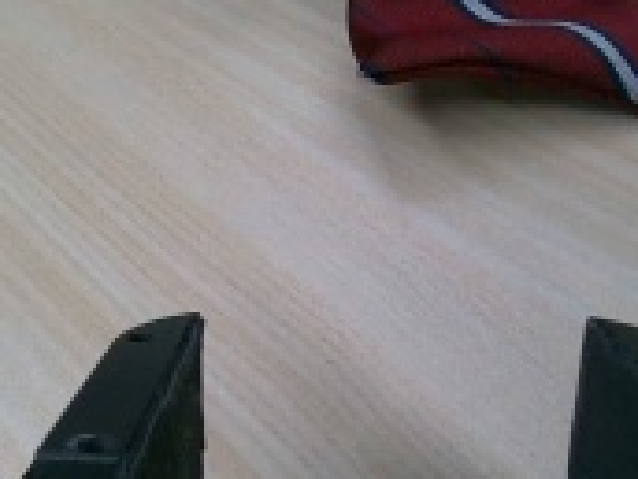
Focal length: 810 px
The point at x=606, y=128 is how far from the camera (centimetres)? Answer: Approx. 16.0 centimetres
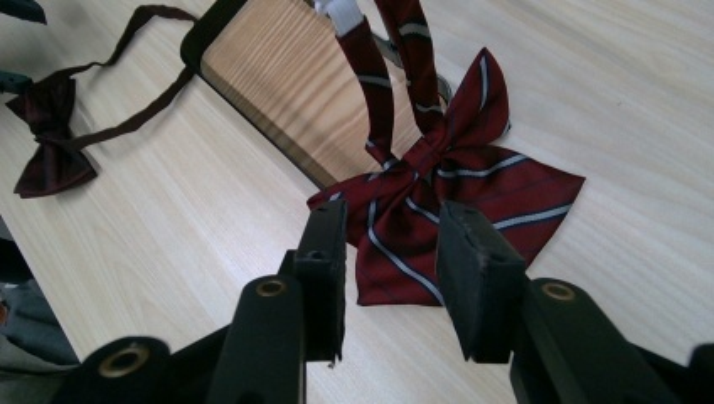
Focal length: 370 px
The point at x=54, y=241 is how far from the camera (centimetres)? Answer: Approx. 31.3 centimetres
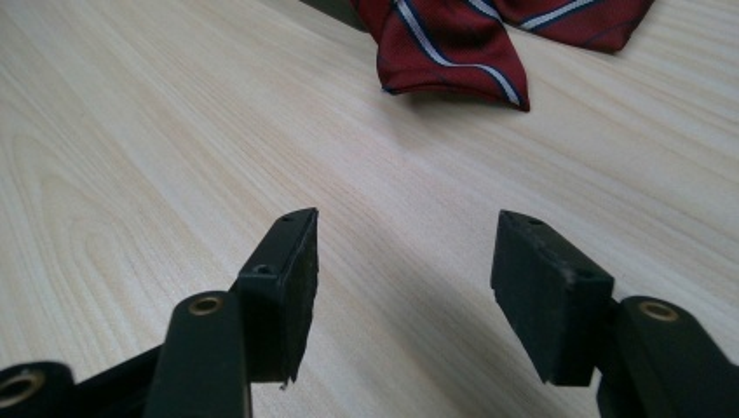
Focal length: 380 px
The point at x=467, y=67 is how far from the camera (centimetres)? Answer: Approx. 15.0 centimetres
